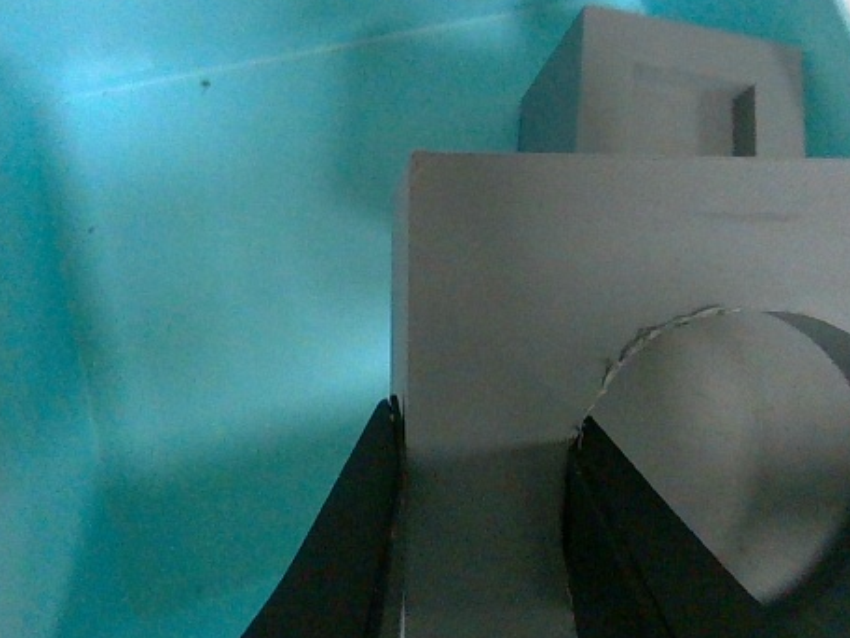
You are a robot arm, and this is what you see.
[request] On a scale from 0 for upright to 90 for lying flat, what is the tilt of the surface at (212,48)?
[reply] 2 deg
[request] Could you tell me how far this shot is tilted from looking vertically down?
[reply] 13 deg
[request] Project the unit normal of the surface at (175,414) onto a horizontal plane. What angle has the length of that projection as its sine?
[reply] 4 deg
